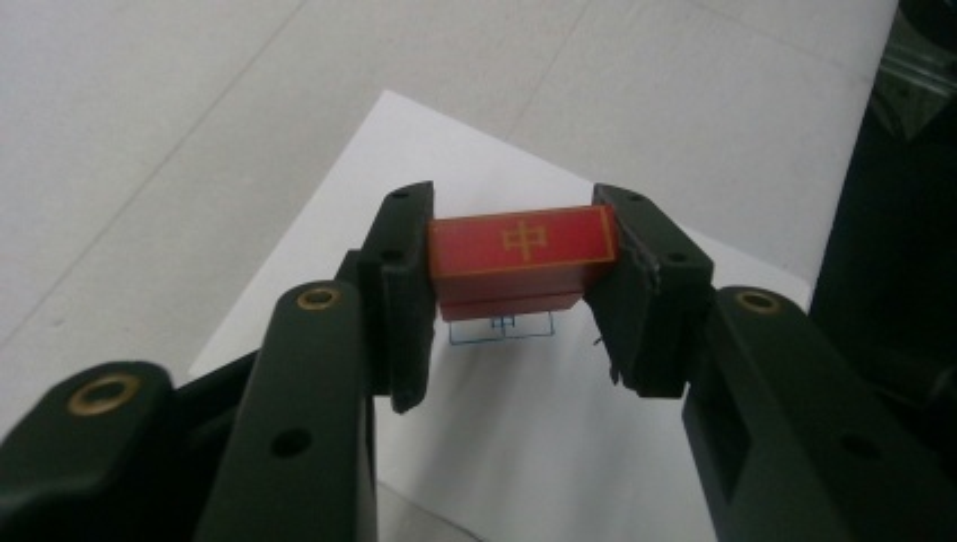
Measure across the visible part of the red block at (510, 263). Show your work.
True size: about 3.5 cm
Endpoints: (432, 271), (617, 254)
Apparent size = sqrt((617 - 432)^2 + (271 - 254)^2) = 186 px
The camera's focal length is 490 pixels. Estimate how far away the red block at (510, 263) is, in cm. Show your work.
Depth = focal length * true size / apparent size = 490 * 3.5 / 186 = 9.2 cm
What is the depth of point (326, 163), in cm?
15.8
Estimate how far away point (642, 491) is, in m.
0.129
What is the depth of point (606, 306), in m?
0.099
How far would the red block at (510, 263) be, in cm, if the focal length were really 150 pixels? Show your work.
Depth = focal length * true size / apparent size = 150 * 3.5 / 186 = 2.8 cm
